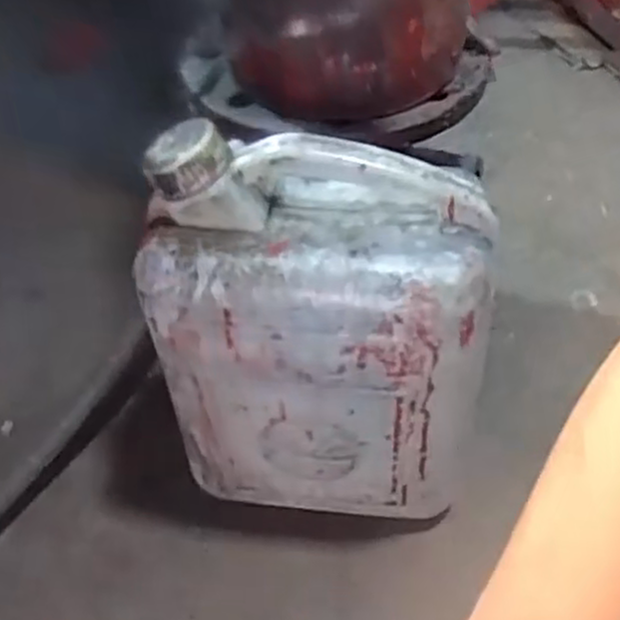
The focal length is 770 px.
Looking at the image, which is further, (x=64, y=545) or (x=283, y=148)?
(x=64, y=545)

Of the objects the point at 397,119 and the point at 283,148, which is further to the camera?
the point at 397,119

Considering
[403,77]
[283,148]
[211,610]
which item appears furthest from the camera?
[211,610]

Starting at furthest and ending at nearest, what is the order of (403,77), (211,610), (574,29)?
(574,29), (211,610), (403,77)

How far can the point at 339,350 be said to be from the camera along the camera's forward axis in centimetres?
40.6

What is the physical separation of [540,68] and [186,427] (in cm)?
65.1

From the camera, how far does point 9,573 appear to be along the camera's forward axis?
21.24 inches

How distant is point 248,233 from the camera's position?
402mm

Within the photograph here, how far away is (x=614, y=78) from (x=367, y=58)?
0.57 meters

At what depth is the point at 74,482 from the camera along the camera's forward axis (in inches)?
22.87

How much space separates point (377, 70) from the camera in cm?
44.9

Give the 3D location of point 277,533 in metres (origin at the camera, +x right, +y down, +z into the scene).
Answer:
(-0.023, 0.159, 0.545)

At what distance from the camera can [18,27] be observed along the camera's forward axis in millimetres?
939

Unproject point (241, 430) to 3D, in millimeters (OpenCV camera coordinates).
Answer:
(-42, 73, 466)

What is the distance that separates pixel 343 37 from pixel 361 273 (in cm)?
13.8

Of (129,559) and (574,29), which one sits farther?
(574,29)

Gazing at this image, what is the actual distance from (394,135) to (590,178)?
405mm

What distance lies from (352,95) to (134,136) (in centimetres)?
61.8

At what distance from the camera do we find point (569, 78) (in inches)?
35.37

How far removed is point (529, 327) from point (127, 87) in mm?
616

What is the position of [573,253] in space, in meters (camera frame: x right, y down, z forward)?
(0.245, -0.053, 0.710)

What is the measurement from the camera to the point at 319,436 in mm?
456

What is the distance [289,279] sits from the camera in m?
0.39
